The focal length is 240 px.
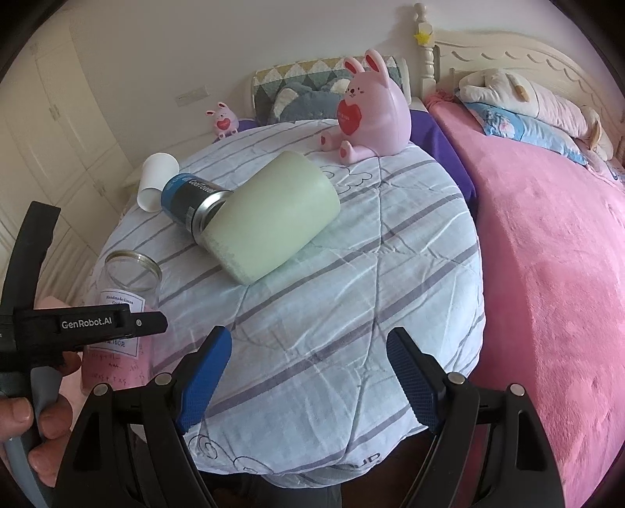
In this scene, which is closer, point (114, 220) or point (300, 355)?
point (300, 355)

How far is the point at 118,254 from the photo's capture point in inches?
6.83

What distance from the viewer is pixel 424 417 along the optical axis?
68 mm

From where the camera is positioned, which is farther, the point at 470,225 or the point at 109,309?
the point at 470,225

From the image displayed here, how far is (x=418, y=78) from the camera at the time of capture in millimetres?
765

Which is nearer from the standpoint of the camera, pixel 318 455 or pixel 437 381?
pixel 437 381

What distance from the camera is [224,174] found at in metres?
0.345

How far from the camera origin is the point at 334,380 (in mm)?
144

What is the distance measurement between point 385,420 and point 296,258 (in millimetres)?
148

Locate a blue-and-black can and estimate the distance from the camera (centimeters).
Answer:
(193,201), 20.8 centimeters

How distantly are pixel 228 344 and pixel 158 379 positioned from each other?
4.6 cm

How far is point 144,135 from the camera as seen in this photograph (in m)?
1.332

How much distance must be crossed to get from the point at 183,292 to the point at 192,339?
5.6 centimetres

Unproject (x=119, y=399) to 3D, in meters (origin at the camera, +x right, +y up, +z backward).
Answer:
(-0.070, -0.049, -0.059)

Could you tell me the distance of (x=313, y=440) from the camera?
0.409 feet

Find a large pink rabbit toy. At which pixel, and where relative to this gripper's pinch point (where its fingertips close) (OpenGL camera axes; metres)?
(371, 113), offset (0.078, 0.228, -0.118)

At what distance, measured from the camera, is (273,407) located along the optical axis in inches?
5.47

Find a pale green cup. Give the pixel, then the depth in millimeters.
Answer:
[274, 219], 176 millimeters

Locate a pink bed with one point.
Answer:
(547, 254)

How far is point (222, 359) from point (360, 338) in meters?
0.093

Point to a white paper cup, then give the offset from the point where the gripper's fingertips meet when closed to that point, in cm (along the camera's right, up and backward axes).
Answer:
[156, 182], offset (-23.5, 17.0, -17.6)

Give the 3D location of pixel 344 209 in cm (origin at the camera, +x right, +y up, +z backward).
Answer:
(3.7, 6.0, -23.8)
